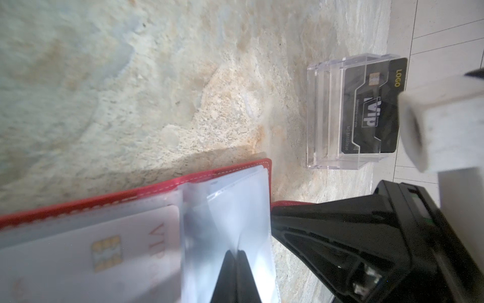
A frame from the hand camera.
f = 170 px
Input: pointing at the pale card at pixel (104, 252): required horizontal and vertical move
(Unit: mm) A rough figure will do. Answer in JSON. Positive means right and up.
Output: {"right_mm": -50, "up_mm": 28}
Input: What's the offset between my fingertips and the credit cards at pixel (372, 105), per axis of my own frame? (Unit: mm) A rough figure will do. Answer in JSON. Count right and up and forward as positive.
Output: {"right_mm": 152, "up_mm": 55, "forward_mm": 125}
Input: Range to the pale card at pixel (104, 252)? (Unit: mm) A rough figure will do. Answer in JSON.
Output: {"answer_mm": 66}
